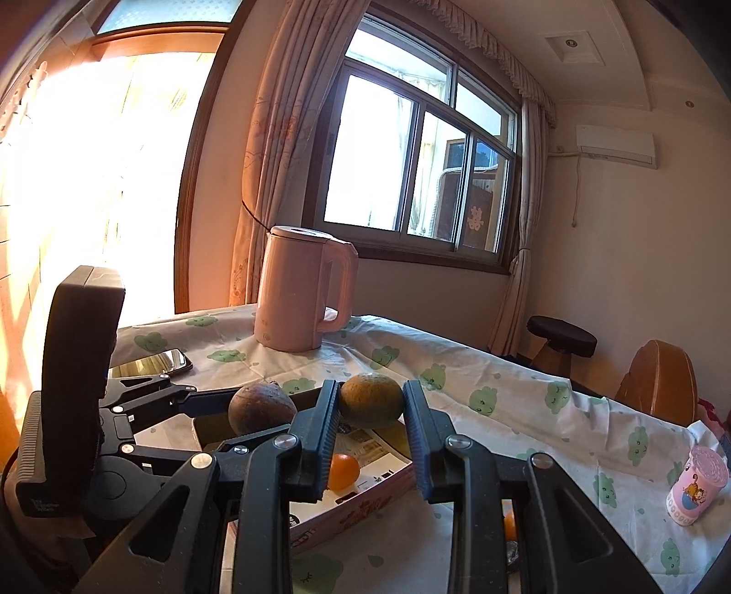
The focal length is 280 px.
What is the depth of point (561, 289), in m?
2.031
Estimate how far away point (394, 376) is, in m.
0.446
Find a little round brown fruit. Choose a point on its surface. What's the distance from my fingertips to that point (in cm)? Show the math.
Where the fingertips would meet: pixel (370, 392), depth ~ 12.9 cm
Little round brown fruit: pixel (371, 400), depth ~ 10.5 cm
Forward = object depth - fingertip depth = 10.5 - 12.9 = -2.4 cm
Right of the fingertips ~ 0.0 cm
Down from the fingertips ~ -0.3 cm
Straight-line distance = sqrt(forward**2 + right**2 + down**2) = sqrt((-2.4)**2 + 0.0**2 + (-0.3)**2) = 2.4 cm
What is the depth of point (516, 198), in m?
2.008
